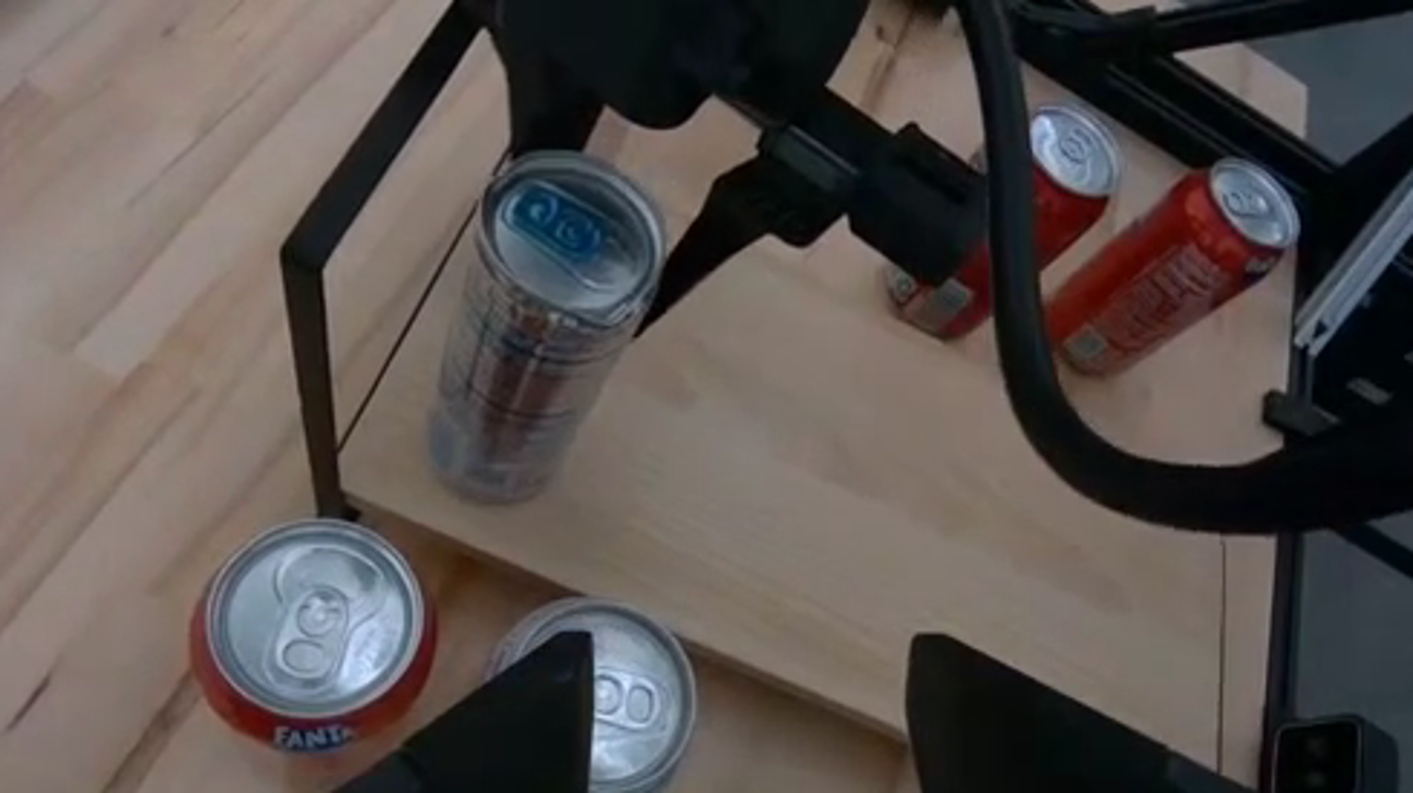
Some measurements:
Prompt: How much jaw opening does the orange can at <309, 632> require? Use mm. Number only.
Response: 60

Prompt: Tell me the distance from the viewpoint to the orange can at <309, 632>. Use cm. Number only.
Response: 24.6

